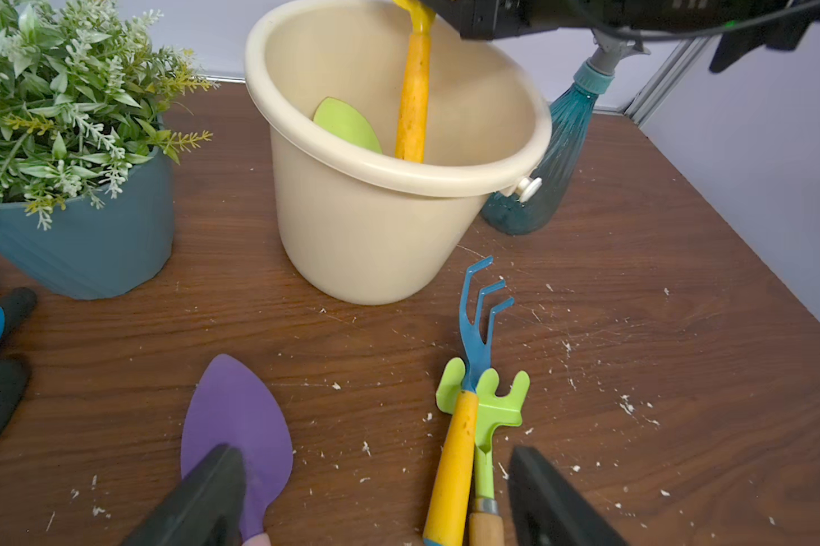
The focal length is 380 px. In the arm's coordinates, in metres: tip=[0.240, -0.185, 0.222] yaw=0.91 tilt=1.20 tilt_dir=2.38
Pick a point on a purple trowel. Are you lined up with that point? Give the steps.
Purple trowel: pixel (233, 415)
Where the gripper would land if lowered straight down: (292, 532)
Error right in the picture ≈ -0.051 m
Error up in the picture ≈ 0.063 m
Picture right, in the arm's axes = (cos(yaw), sin(yaw)) = (cos(0.91), sin(0.91)) = (0.614, 0.790)
Picture up, in the arm's axes = (-sin(yaw), cos(yaw)) = (-0.790, 0.614)
Move = error right · picture right + error up · picture up = -0.051 · (0.614, 0.790) + 0.063 · (-0.790, 0.614) = (-0.081, -0.002) m
Target = tip + move = (0.240, -0.185) + (-0.081, -0.002) = (0.159, -0.187) m
Distance to move = √((-0.081)² + (-0.002)²) = 0.081 m
Lined up (within 0.02 m)? 0.081 ≥ 0.02, so no
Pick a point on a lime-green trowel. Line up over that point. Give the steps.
Lime-green trowel: pixel (344, 120)
Where the gripper would land if lowered straight down: (292, 532)
Error right in the picture ≈ 0.001 m
Error up in the picture ≈ 0.282 m
Picture right, in the arm's axes = (cos(yaw), sin(yaw)) = (cos(0.91), sin(0.91)) = (0.614, 0.790)
Picture up, in the arm's axes = (-sin(yaw), cos(yaw)) = (-0.790, 0.614)
Move = error right · picture right + error up · picture up = 0.001 · (0.614, 0.790) + 0.282 · (-0.790, 0.614) = (-0.222, 0.174) m
Target = tip + move = (0.240, -0.185) + (-0.222, 0.174) = (0.018, -0.011) m
Distance to move = √((-0.222)² + 0.174²) = 0.282 m
Lined up before moving (within 0.02 m)? 0.282 ≥ 0.02, so no
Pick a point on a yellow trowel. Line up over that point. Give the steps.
Yellow trowel: pixel (414, 95)
Where the gripper would land if lowered straight down: (292, 532)
Error right in the picture ≈ 0.049 m
Error up in the picture ≈ 0.252 m
Picture right, in the arm's axes = (cos(yaw), sin(yaw)) = (cos(0.91), sin(0.91)) = (0.614, 0.790)
Picture up, in the arm's axes = (-sin(yaw), cos(yaw)) = (-0.790, 0.614)
Move = error right · picture right + error up · picture up = 0.049 · (0.614, 0.790) + 0.252 · (-0.790, 0.614) = (-0.169, 0.193) m
Target = tip + move = (0.240, -0.185) + (-0.169, 0.193) = (0.071, 0.008) m
Distance to move = √((-0.169)² + 0.193²) = 0.257 m
Lined up before moving (within 0.02 m)? 0.257 ≥ 0.02, so no
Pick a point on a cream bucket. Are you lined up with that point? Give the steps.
Cream bucket: pixel (357, 234)
Where the gripper would land if lowered straight down: (292, 532)
Error right in the picture ≈ 0.014 m
Error up in the picture ≈ 0.149 m
Picture right, in the arm's axes = (cos(yaw), sin(yaw)) = (cos(0.91), sin(0.91)) = (0.614, 0.790)
Picture up, in the arm's axes = (-sin(yaw), cos(yaw)) = (-0.790, 0.614)
Move = error right · picture right + error up · picture up = 0.014 · (0.614, 0.790) + 0.149 · (-0.790, 0.614) = (-0.109, 0.103) m
Target = tip + move = (0.240, -0.185) + (-0.109, 0.103) = (0.131, -0.082) m
Distance to move = √((-0.109)² + 0.103²) = 0.150 m
Lined up (within 0.02 m)? 0.150 ≥ 0.02, so no
